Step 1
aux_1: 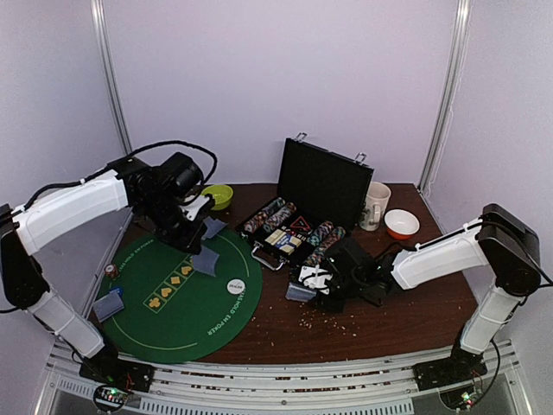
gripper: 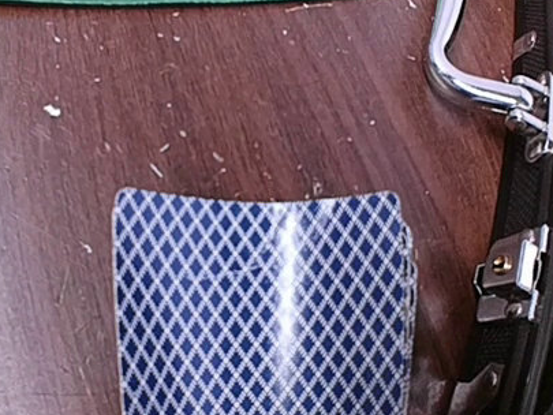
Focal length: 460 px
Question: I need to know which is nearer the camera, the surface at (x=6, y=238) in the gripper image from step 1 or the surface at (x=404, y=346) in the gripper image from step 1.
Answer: the surface at (x=404, y=346) in the gripper image from step 1

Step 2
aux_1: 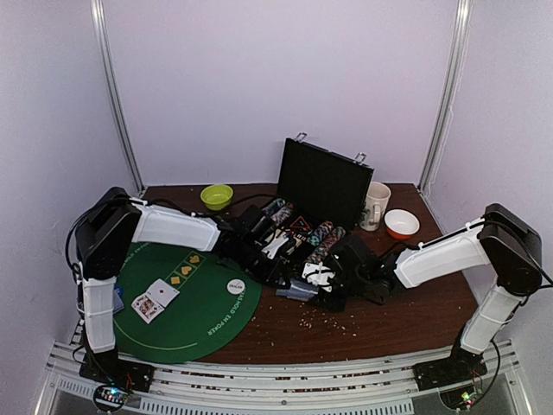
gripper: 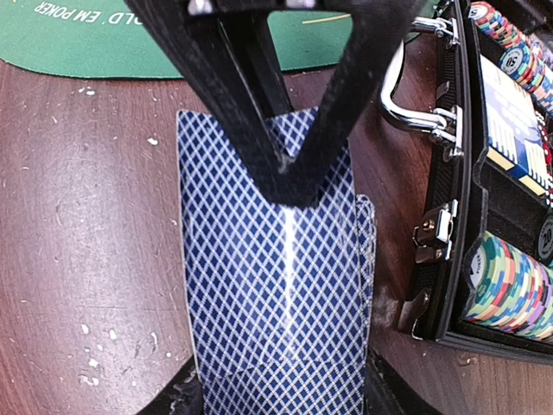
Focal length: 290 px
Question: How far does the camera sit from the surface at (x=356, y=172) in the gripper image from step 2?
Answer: 14 centimetres

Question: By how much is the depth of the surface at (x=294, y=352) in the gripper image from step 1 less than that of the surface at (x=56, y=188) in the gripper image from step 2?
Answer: 3 centimetres

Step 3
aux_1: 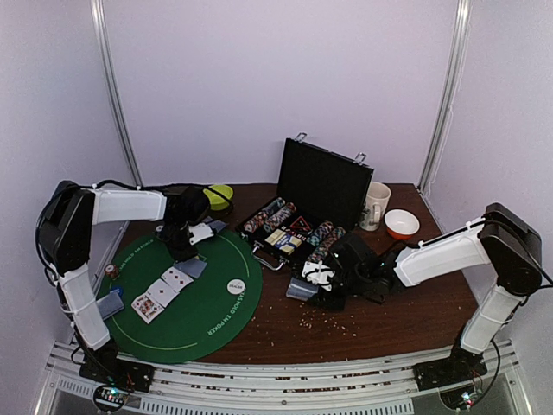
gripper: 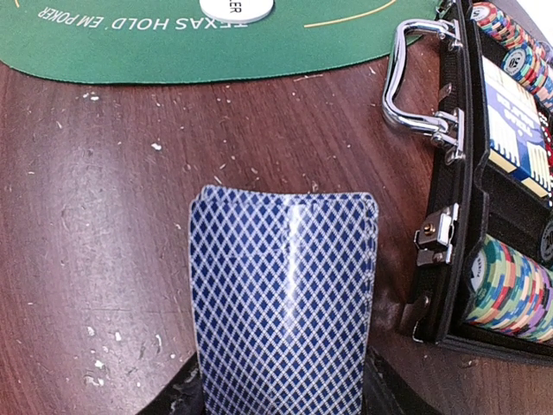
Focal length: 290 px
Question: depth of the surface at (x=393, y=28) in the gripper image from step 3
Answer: 18 centimetres

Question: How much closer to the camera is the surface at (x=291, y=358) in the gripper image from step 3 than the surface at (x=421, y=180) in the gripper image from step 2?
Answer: 7 centimetres

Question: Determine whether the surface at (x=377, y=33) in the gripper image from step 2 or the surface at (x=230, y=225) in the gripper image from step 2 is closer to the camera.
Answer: the surface at (x=377, y=33) in the gripper image from step 2

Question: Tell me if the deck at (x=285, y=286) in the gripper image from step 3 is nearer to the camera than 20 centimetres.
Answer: yes

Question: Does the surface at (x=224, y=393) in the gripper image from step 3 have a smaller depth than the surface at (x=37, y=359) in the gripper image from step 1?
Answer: yes

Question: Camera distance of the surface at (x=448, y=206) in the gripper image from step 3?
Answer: 12 centimetres

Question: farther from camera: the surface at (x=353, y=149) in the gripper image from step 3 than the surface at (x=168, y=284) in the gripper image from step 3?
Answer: yes

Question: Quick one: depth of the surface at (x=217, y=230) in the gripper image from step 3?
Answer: 8 centimetres

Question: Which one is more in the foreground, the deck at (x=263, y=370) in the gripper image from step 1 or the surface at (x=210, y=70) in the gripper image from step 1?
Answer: the deck at (x=263, y=370) in the gripper image from step 1

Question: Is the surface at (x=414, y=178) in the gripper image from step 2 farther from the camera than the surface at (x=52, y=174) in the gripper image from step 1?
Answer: yes

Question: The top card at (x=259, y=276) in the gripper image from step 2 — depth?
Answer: 8 centimetres

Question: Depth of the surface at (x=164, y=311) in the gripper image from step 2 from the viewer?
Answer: 11 centimetres

